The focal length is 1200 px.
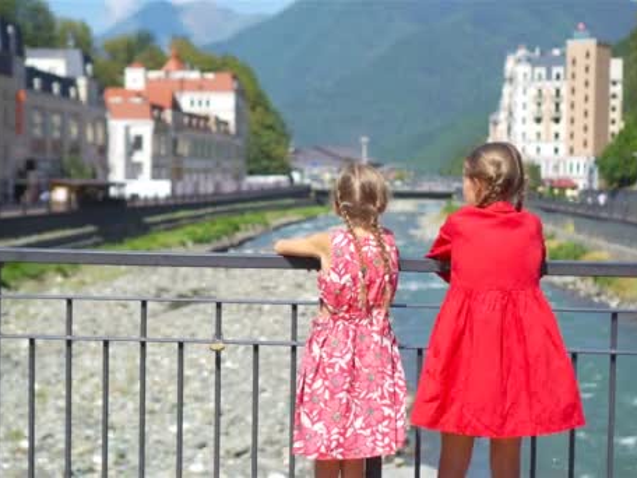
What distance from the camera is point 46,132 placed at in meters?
69.8

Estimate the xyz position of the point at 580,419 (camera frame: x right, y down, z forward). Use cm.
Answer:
(100, 69, 455)

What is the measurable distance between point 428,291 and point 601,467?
2206 centimetres

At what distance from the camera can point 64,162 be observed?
7075 cm

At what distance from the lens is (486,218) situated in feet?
14.9

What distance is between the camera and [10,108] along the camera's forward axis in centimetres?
6207

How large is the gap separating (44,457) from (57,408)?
2.79 meters

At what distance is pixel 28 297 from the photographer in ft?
17.7

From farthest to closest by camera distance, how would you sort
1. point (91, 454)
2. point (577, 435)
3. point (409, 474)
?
point (577, 435) > point (91, 454) > point (409, 474)

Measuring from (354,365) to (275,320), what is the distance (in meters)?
24.5

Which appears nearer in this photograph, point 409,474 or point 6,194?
point 409,474

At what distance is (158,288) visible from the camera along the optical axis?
127 ft

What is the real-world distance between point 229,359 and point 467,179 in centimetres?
1719

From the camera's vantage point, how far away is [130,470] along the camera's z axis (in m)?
14.3

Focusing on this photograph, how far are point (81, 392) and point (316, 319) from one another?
14.8 metres

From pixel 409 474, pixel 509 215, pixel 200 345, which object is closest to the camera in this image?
pixel 509 215

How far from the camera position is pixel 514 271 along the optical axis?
4.51m

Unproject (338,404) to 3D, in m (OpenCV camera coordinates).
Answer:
(0.08, 0.63, 4.54)

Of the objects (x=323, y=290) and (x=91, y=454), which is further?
(x=91, y=454)

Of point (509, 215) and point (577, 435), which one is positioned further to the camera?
point (577, 435)

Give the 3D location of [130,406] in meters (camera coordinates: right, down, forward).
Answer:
(-2.82, 2.50, 17.98)

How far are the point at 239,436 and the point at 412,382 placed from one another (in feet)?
17.2

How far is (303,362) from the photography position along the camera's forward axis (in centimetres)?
458
